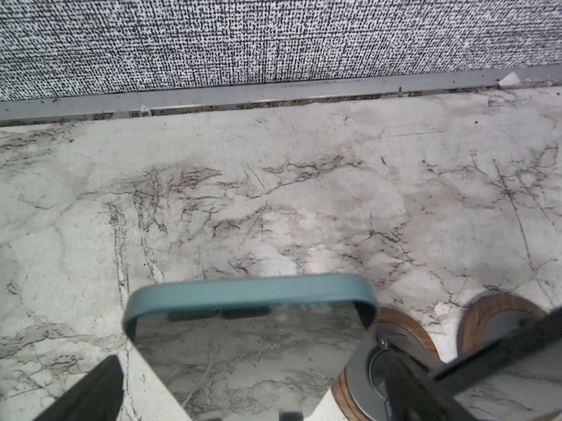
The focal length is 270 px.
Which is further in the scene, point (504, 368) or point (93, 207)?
point (93, 207)

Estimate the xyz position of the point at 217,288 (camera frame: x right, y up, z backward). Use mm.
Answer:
(-16, -19, -67)

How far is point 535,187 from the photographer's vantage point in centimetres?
29.8

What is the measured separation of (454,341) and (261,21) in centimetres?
31.8

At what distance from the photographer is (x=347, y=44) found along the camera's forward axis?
0.293 m

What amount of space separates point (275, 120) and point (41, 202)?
0.775 feet

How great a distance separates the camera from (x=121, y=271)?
0.735 ft

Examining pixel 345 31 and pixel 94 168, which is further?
pixel 345 31

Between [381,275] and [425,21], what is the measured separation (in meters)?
0.237

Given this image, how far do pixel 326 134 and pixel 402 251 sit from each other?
128 millimetres

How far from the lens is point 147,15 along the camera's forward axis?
0.757 feet

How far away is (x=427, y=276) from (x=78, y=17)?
14.75 inches

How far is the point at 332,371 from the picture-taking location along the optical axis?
10.9cm

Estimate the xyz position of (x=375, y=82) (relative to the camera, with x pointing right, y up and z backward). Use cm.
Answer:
(10.8, 14.0, -33.2)

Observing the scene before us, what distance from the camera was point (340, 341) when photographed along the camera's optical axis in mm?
88

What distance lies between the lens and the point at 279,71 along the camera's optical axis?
12.04 inches

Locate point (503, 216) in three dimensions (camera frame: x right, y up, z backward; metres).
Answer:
(0.212, -0.005, -0.285)

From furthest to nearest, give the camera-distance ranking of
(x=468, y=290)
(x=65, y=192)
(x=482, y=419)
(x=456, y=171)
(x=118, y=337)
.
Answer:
1. (x=456, y=171)
2. (x=468, y=290)
3. (x=65, y=192)
4. (x=118, y=337)
5. (x=482, y=419)

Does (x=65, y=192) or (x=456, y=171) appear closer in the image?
(x=65, y=192)

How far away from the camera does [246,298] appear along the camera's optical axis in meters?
0.067

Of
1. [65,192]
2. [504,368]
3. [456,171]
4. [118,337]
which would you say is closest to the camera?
[504,368]

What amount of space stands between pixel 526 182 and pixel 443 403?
309mm

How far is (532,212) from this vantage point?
0.953ft
